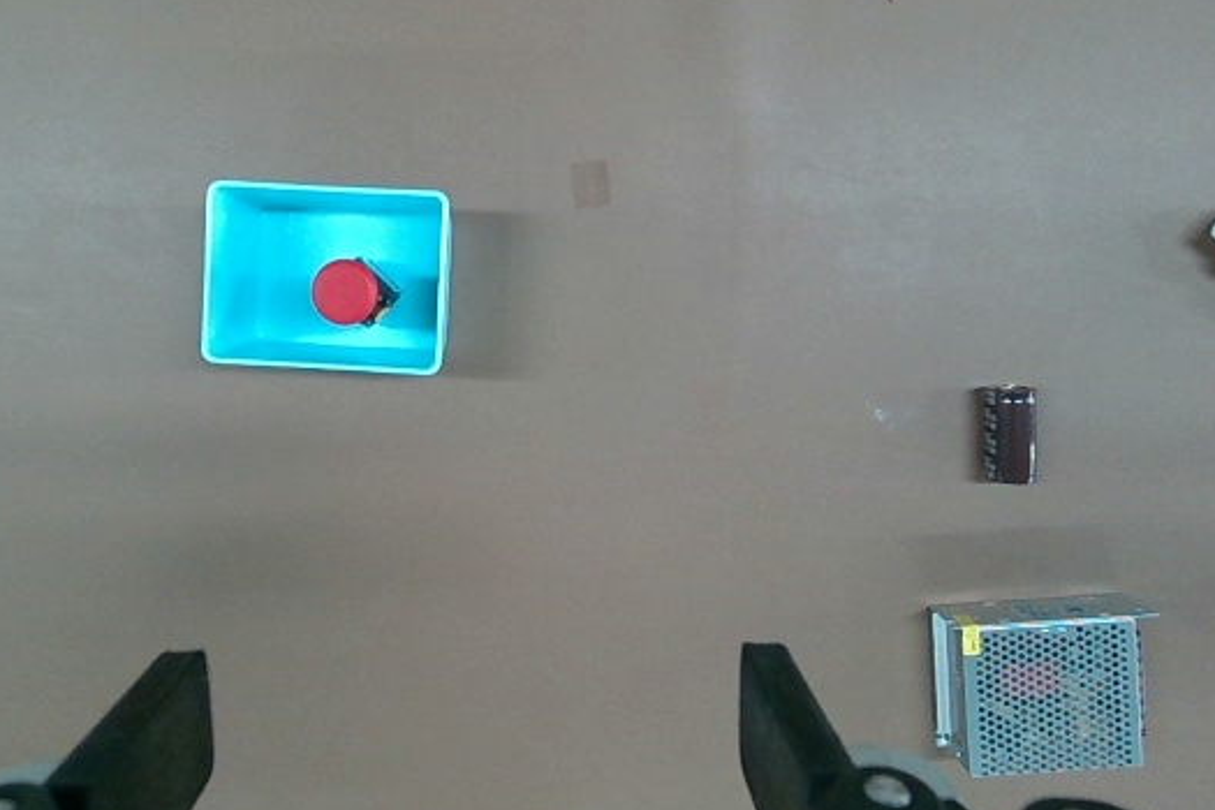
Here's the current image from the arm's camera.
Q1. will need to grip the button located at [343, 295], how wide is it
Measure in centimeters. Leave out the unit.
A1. 4.4

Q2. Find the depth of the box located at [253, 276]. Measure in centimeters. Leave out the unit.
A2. 57.7

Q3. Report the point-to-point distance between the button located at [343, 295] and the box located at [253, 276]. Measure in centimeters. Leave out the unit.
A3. 9.7

